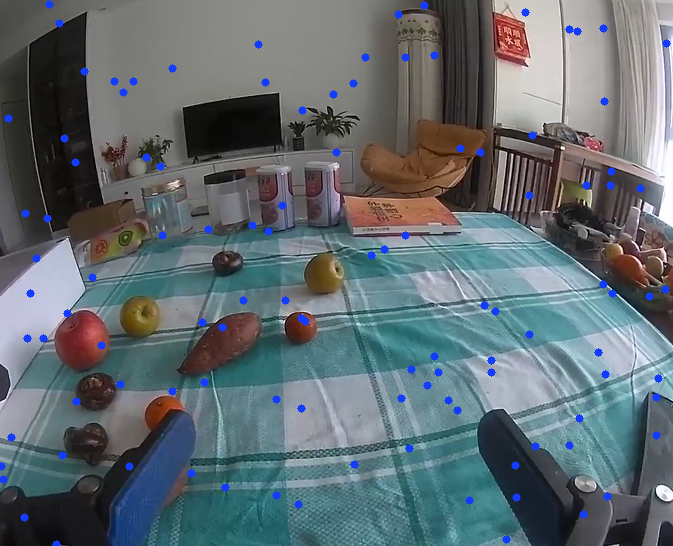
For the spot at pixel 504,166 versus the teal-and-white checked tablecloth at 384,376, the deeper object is the spot at pixel 504,166.
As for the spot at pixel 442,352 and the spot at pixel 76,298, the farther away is the spot at pixel 76,298.
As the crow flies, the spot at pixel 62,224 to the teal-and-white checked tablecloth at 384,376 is 3.7 meters.
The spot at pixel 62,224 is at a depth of 2.5 meters.
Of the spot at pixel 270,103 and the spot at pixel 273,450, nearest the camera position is the spot at pixel 273,450.
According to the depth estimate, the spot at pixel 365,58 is 2.5 meters from the camera.
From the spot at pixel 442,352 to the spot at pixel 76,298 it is 0.5 meters.
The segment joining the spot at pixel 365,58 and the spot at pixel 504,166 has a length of 1.5 meters.
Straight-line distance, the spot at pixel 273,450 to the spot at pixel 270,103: 2.9 meters.
